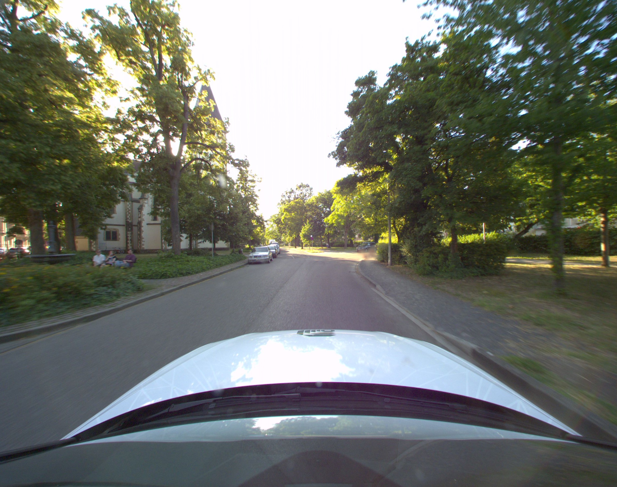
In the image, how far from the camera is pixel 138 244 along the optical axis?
37671 mm

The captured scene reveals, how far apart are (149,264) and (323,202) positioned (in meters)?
48.5

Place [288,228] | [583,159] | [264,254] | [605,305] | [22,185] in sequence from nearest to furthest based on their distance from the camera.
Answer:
[605,305] → [583,159] → [22,185] → [264,254] → [288,228]

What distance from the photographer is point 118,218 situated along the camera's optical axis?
39.6 metres

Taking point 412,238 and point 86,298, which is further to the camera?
point 412,238

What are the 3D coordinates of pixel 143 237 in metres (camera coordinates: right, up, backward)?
(-28.09, 0.81, -38.29)

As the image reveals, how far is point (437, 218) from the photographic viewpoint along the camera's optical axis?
8105mm

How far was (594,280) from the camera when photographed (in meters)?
7.51

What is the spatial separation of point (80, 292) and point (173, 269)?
542 centimetres

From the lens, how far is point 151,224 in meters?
38.6

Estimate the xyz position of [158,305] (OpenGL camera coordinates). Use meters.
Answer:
(-4.11, -1.66, -6.17)

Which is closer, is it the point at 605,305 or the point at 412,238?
the point at 605,305

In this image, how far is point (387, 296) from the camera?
265 inches

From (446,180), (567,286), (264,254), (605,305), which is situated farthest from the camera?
(264,254)

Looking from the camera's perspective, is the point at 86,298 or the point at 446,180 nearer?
the point at 86,298

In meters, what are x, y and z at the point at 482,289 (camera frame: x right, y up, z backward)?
(4.68, -1.30, -6.36)

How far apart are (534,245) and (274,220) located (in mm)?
59588

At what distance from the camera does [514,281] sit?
7.29m

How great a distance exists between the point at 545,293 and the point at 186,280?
12.0 metres

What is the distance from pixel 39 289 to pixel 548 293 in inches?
458

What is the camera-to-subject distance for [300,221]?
195 feet

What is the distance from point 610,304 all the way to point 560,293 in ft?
2.43

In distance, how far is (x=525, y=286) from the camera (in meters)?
6.64
